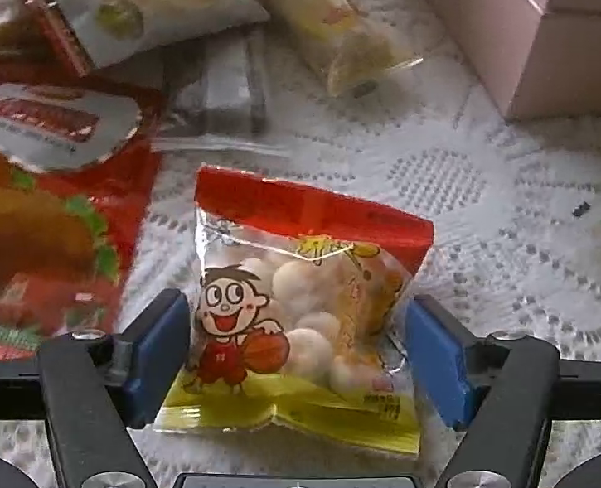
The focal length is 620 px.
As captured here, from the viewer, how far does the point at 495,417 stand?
0.263 feet

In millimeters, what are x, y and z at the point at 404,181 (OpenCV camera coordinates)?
(36, -21, 211)

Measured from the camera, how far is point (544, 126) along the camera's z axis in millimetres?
233

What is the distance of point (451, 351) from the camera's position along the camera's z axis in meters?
0.11

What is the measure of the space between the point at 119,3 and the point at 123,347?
147 millimetres

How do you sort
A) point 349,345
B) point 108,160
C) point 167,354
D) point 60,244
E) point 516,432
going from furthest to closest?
1. point 108,160
2. point 60,244
3. point 349,345
4. point 167,354
5. point 516,432

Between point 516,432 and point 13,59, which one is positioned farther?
point 13,59

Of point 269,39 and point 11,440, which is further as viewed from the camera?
point 269,39

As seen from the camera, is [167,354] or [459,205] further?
[459,205]

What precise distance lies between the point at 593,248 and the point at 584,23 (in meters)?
0.08

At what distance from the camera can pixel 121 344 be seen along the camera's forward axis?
0.339ft

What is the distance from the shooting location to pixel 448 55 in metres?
0.26

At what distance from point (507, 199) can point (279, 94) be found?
95 millimetres

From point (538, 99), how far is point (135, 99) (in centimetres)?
15.5

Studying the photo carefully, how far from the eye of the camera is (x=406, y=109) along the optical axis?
23.4cm

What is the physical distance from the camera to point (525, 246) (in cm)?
19.5

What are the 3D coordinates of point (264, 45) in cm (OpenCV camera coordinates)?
(-1.5, -8.4, 25.4)

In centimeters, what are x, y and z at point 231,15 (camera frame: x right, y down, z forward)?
(-2.8, -9.2, 23.9)

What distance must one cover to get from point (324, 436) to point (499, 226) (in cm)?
10.1

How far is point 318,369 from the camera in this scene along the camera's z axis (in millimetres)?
138

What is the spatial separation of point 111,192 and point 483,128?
0.14m

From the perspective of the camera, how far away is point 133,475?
68 mm

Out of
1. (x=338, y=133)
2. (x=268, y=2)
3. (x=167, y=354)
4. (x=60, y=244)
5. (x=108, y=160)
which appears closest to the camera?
(x=167, y=354)
